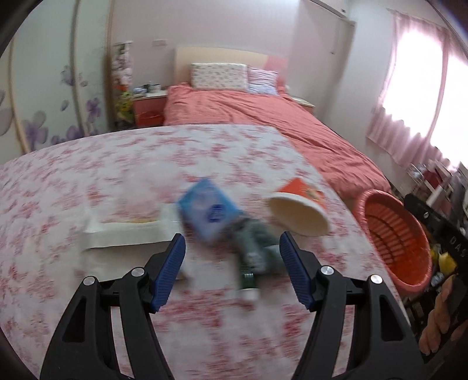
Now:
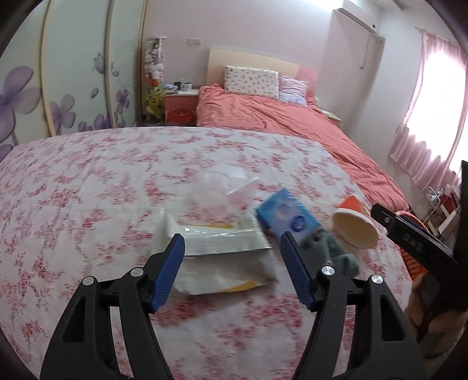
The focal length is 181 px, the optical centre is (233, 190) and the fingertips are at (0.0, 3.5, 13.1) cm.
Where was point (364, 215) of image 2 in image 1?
[305, 198]
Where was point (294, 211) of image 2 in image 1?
[213, 200]
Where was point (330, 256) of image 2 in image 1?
[258, 248]
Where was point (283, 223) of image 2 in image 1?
[200, 214]
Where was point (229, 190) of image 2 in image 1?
[159, 186]
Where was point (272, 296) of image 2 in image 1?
[187, 292]
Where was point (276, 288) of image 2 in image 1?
[193, 283]
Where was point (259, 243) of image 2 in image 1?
[161, 235]
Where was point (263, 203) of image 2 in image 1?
[186, 194]
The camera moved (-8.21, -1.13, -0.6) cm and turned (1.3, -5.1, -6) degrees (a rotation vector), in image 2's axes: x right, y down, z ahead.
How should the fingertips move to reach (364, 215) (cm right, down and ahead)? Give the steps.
Match in image 1: (305, 198)
Lens distortion: too large to triangulate
Estimated depth ~ 20.8 cm
Right of the camera ~ 18.9 cm
Down from the camera ~ 3.6 cm
Offset = (right, down, depth) - fingertips = (18.9, 3.6, 20.8) - (0.0, 3.5, 13.1) = (18.9, 0.1, 7.7) cm
Is that point where the fingertips would close? no
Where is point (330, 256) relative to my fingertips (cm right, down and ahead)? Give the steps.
Match in image 1: (258, 248)
Lens distortion: too large to triangulate
Estimated depth ~ 18.4 cm
Right of the camera ~ 11.8 cm
Down from the camera ~ 7.9 cm
Offset = (right, down, depth) - fingertips = (11.8, 7.9, 18.4) - (0.0, 3.5, 13.1) = (11.8, 4.4, 5.3) cm
Is that point where the fingertips would close? no
